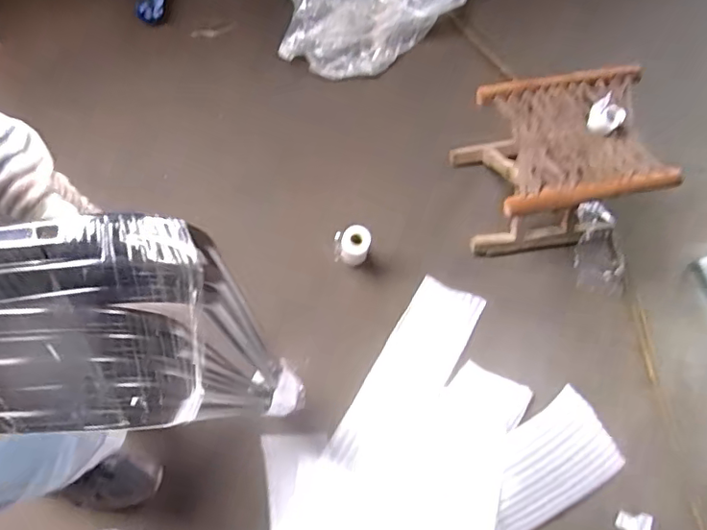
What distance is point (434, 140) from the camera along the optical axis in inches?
47.65

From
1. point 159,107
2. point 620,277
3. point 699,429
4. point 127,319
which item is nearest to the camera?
point 127,319

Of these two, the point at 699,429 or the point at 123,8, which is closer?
the point at 699,429

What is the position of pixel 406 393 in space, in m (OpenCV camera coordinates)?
(0.105, 0.252, 1.074)

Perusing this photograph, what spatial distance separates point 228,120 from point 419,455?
852 millimetres

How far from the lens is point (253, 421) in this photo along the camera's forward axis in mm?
1036

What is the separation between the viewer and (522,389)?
1045mm

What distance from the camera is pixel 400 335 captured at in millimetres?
1105

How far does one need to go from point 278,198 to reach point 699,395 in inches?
36.36

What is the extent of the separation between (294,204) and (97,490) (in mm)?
671

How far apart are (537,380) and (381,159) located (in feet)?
1.867

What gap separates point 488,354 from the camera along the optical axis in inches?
42.39

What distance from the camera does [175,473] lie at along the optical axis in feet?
3.353

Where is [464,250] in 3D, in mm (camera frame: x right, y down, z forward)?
(231, -31, 1139)

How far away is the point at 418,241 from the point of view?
116.5 cm

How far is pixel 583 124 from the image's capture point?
94.7cm

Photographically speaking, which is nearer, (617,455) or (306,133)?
(617,455)

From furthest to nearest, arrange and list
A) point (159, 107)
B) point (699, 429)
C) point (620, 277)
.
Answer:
point (159, 107) > point (620, 277) > point (699, 429)

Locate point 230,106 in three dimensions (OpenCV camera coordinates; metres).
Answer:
(-0.291, -0.375, 1.291)

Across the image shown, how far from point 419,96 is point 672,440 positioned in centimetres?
86.2

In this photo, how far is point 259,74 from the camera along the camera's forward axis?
127.5 centimetres

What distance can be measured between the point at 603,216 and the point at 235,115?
0.847 m
